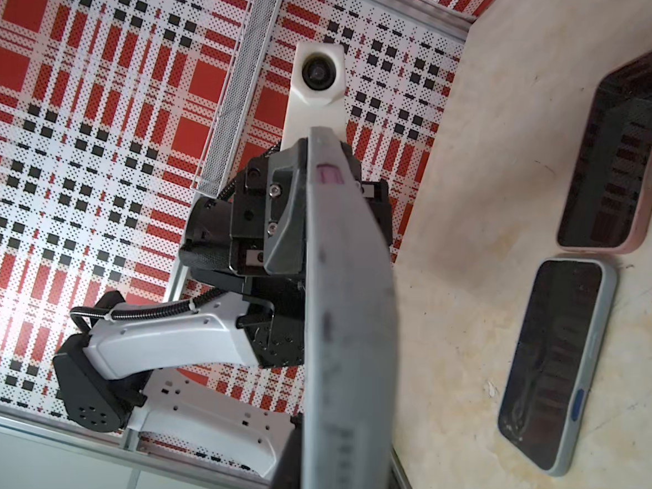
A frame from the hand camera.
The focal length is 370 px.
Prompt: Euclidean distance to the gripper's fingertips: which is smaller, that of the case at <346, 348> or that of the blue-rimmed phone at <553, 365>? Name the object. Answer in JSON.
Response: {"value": "case"}

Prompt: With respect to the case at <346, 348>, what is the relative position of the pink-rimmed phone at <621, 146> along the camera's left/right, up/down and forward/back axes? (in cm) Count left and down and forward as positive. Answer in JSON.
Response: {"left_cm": -22.3, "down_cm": -8.1, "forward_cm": 23.3}

